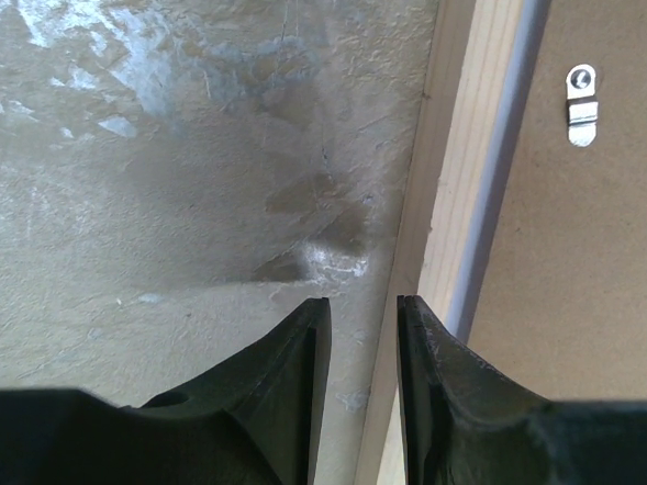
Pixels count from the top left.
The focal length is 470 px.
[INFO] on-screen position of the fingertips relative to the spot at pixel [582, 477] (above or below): Above
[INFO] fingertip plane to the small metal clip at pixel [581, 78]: 2.4 inches
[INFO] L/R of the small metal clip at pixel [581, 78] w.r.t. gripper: Right
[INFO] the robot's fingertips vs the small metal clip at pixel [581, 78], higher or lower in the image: Lower
